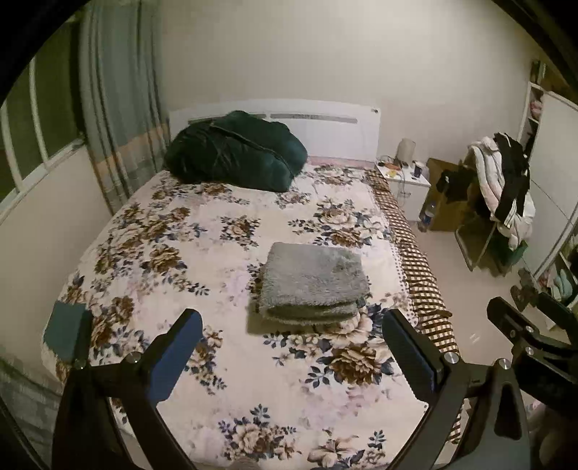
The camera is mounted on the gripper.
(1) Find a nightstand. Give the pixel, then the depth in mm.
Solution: <406, 180>, 1479 millimetres
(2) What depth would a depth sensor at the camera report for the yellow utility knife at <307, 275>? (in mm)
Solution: Not visible.
